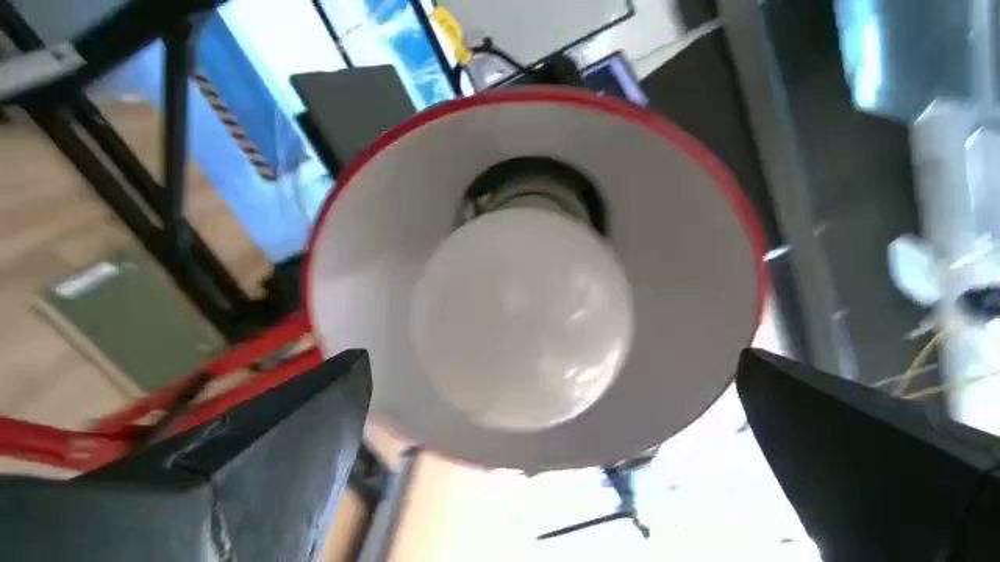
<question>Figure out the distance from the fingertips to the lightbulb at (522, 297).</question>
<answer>20 millimeters</answer>
